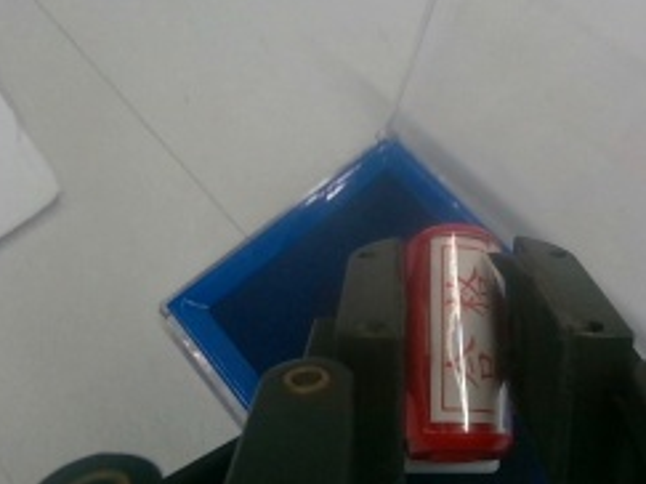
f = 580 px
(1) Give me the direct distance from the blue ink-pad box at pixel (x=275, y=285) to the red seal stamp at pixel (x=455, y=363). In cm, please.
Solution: 8.7cm.
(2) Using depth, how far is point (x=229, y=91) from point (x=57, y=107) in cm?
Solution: 6.2cm.
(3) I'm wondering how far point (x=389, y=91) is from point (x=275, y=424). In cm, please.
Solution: 16.3cm.
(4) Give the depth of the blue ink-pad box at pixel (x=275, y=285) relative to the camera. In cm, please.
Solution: 16.5cm.
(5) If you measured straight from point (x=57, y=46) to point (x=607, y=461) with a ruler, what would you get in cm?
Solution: 23.5cm.
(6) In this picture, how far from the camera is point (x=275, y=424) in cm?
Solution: 6.3cm.
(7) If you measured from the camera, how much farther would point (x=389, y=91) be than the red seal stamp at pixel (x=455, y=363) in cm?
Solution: 12.1cm.
